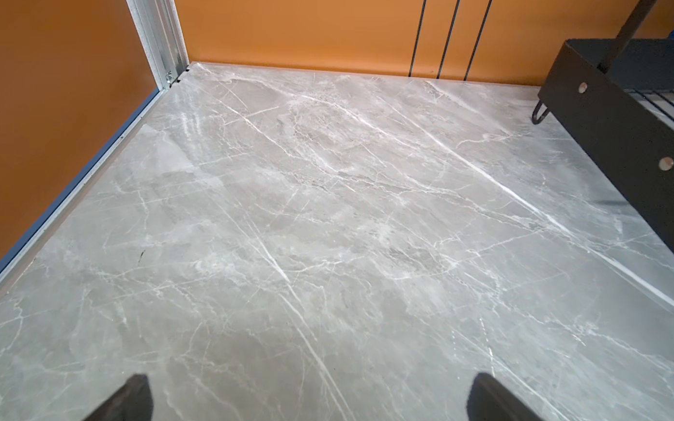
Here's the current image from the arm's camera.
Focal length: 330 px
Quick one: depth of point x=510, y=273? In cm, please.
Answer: 23.4 cm
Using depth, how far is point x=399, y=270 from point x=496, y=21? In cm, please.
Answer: 33.5 cm
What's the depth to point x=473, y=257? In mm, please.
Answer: 241 mm
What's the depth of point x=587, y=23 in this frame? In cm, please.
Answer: 39.5 cm
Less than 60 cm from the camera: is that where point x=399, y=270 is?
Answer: yes
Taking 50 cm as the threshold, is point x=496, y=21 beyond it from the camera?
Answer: no
